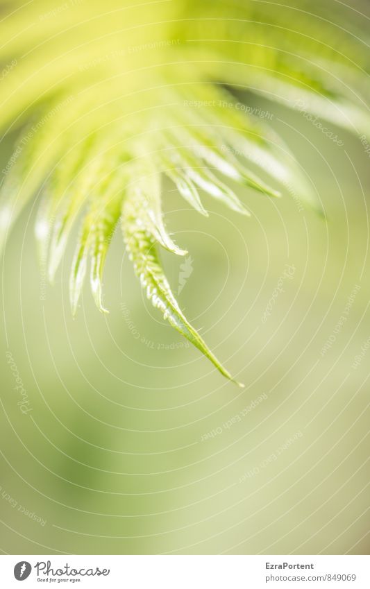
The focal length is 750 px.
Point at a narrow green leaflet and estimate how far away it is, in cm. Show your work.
Location: (158, 278)
Endpoints: (123, 205), (239, 385)
Apparent size = sqrt((239 - 123)^2 + (385 - 205)^2) = 214 px
Physical size ≈ 3.0 cm
Distance = focal length * physical size / apparent size = 750 * 3.0 / 214 = 10.5 cm
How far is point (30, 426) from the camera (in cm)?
15.3
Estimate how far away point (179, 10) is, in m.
0.123
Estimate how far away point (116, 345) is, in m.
0.150
